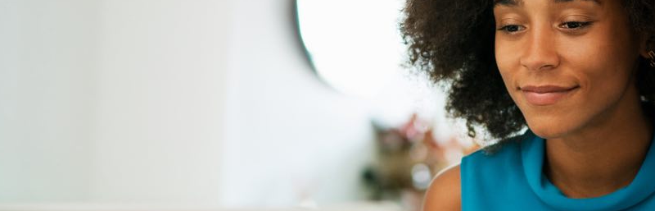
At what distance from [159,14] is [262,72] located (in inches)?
16.9

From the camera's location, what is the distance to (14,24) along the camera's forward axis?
2517 millimetres

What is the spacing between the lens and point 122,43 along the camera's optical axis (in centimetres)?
306

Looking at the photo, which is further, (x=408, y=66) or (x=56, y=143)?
(x=56, y=143)

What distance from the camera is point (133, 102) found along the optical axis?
10.0ft

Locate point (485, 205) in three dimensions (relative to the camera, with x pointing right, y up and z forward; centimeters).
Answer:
(22, -14, 129)

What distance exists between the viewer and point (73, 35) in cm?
285

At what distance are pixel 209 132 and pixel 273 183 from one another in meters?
0.41

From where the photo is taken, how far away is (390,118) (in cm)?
413

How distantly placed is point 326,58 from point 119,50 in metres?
0.89

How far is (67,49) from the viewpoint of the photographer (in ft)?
9.27

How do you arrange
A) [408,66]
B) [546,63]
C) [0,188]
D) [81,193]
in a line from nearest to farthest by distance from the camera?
[546,63]
[408,66]
[0,188]
[81,193]

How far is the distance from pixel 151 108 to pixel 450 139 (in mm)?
1346

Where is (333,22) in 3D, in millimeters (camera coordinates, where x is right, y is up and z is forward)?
(24, 324, 3665)

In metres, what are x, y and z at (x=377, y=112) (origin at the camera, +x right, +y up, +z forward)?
(0.21, -0.03, 4.04)

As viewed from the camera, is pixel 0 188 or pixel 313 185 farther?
pixel 313 185

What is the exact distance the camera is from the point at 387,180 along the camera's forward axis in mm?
3892

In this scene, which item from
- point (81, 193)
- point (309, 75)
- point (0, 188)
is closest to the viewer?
point (0, 188)

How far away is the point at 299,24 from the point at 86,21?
2.79 ft

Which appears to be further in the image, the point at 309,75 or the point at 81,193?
the point at 309,75

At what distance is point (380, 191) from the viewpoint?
3.89m

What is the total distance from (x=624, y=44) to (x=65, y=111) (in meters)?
2.05

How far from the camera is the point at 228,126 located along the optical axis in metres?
3.07
